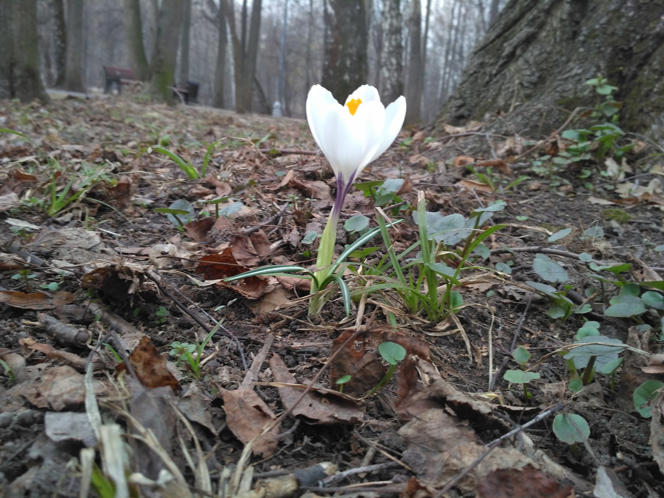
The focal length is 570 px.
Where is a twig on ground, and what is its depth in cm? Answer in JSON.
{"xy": [511, 346], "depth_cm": 27.5}
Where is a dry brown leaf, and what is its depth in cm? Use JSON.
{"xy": [451, 450], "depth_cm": 20.6}
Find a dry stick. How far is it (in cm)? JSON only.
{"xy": [196, 318], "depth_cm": 26.9}
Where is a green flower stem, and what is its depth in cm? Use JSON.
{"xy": [323, 264], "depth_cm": 26.5}
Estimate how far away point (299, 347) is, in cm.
26.0
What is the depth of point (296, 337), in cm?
26.9
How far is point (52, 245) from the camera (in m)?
0.316
